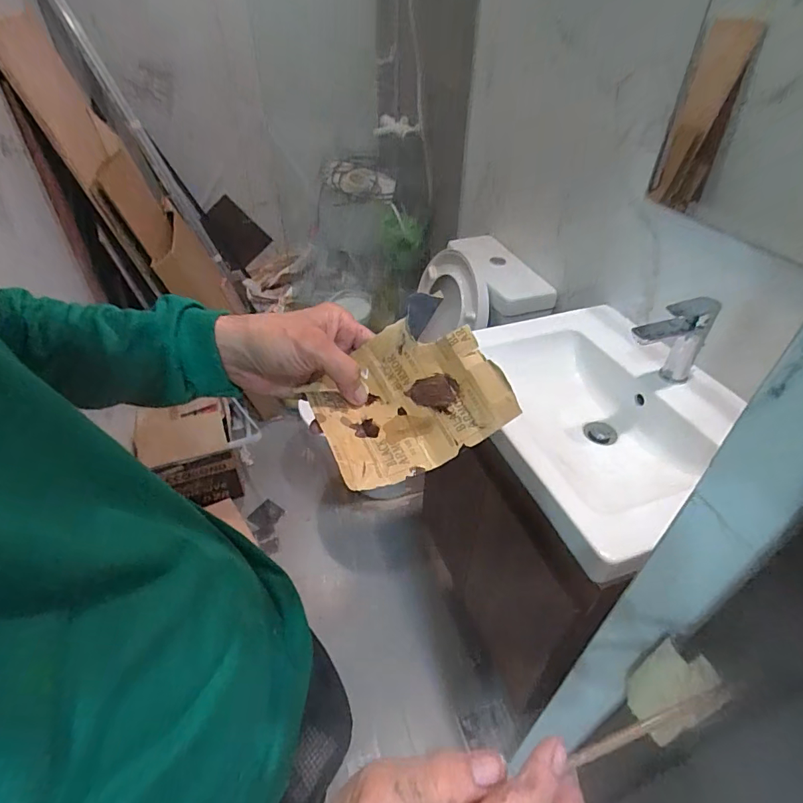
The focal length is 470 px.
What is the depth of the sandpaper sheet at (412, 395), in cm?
33.9
